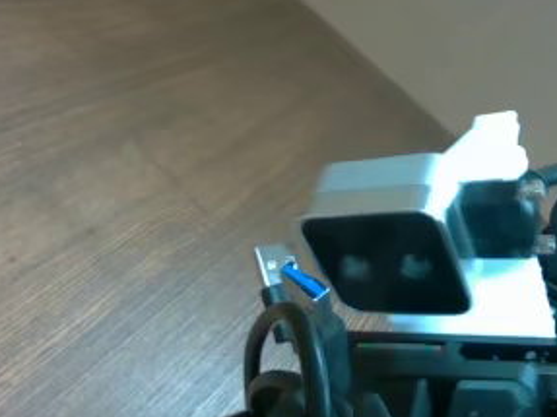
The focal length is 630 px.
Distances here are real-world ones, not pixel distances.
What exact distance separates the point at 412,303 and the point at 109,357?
0.278 m

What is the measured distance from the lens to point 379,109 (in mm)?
811

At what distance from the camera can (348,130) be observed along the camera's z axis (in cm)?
73.3

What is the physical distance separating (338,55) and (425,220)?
73.8 cm

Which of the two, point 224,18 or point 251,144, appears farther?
point 224,18

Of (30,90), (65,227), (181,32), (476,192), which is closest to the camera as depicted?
(476,192)

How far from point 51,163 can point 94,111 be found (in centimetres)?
7.7

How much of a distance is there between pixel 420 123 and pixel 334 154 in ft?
0.728

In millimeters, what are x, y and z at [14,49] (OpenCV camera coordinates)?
(-212, -129, 526)

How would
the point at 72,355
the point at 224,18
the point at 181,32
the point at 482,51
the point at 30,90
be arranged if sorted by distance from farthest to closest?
the point at 482,51 > the point at 224,18 > the point at 181,32 > the point at 30,90 > the point at 72,355

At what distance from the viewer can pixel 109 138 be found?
1.700ft

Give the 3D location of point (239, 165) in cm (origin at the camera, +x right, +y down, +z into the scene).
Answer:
(-3.4, -3.9, 58.3)

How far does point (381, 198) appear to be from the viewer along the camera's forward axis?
157mm

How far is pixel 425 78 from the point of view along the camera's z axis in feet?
2.864

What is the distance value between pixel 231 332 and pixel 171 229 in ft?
0.306

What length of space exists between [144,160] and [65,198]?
85mm

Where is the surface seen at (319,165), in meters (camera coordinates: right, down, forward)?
(0.044, -0.044, 0.652)

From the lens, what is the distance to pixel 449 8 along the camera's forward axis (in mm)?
819

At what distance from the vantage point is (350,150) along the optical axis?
70.7 cm

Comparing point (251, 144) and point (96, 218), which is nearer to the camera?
point (96, 218)

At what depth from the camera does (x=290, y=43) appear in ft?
2.609

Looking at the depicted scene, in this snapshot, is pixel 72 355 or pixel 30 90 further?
pixel 30 90

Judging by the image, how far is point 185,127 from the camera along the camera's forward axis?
579mm
